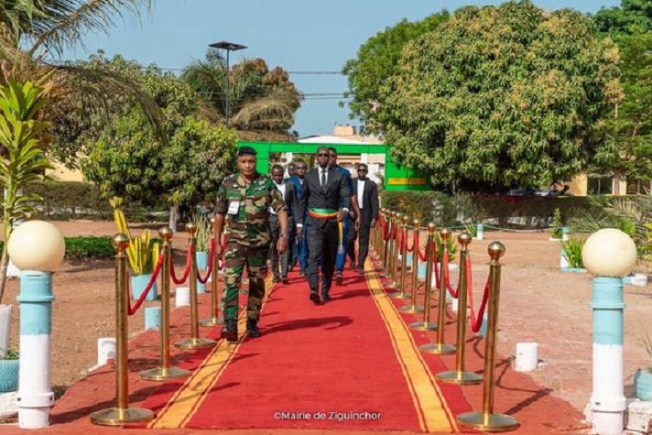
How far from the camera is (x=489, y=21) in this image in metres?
36.9

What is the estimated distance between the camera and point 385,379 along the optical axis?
25.6 ft

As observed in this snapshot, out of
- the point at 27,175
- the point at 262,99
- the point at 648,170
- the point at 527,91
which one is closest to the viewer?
the point at 27,175

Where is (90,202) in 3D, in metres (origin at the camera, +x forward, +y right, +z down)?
(41.12, -9.77, -0.61)

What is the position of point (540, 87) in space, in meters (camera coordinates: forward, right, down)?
(34.69, 7.50, -4.54)

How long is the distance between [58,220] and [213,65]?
1602 centimetres

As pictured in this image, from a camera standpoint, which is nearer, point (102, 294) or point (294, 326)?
point (294, 326)

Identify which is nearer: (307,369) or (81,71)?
(307,369)

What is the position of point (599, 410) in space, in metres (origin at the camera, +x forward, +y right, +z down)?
(6.27, 1.72, 1.22)

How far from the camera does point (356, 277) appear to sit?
664 inches

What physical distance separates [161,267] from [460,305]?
2.61 m

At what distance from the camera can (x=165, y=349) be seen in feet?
26.0

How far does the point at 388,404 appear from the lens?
689cm

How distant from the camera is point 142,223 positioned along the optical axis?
40.0 metres

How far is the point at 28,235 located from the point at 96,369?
7.37 feet

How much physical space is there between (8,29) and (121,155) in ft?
62.6

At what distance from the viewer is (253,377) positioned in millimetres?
7801

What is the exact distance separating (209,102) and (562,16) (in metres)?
20.7

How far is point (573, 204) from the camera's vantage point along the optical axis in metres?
38.4

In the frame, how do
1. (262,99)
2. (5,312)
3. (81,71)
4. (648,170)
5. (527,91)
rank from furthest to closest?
(262,99), (648,170), (527,91), (81,71), (5,312)

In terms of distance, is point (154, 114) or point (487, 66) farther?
point (487, 66)

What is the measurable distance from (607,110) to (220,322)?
27.8 m

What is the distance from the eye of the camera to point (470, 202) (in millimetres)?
37406
